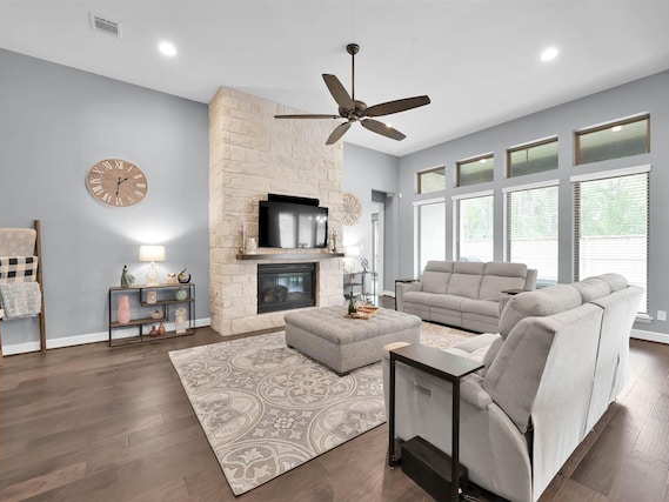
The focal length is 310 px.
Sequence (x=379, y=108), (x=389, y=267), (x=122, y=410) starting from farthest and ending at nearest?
(x=389, y=267), (x=379, y=108), (x=122, y=410)

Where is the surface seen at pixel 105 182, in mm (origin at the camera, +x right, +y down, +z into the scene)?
(-2950, -883, 4125)

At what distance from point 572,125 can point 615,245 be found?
6.21ft

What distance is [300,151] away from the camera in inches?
201

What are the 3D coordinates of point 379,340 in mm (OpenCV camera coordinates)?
(455, 888, 3041)

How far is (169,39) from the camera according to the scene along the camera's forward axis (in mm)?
3394

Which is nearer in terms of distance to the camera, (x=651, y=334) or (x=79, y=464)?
(x=79, y=464)

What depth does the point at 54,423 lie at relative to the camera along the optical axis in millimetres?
2227

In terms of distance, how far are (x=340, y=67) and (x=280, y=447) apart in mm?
3971

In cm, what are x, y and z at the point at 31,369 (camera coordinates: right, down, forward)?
(-299, 118, 319)

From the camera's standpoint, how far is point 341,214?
5.61 m

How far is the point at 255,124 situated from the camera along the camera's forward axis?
4630mm

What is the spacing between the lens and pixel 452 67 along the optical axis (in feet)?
12.3

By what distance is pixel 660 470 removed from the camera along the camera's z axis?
1.60 m

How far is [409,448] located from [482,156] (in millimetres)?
5664

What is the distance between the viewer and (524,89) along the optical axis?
4.23m

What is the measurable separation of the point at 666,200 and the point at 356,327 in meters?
4.26

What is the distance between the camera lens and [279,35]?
3275mm

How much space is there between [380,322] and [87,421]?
2426 mm

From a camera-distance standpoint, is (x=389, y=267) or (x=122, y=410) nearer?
(x=122, y=410)

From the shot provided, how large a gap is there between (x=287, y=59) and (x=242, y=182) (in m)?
1.72

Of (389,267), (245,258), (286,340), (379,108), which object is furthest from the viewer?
(389,267)

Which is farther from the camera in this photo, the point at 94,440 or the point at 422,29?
the point at 422,29
